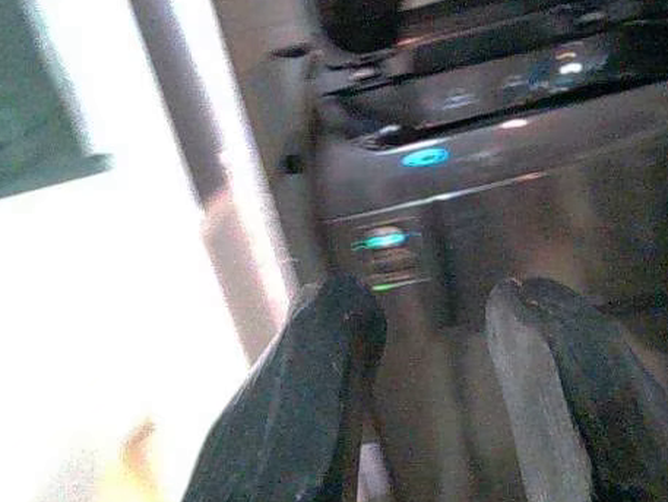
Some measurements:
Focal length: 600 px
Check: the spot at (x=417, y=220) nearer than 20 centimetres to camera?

no

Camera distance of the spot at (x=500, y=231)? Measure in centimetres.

approximately 47 centimetres

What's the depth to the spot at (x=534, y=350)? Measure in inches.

approximately 3 inches

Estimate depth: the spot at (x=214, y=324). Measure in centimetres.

approximately 41 centimetres

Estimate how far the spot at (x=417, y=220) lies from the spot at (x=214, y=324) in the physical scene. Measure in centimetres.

approximately 18 centimetres

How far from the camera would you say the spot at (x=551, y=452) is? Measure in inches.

approximately 3 inches

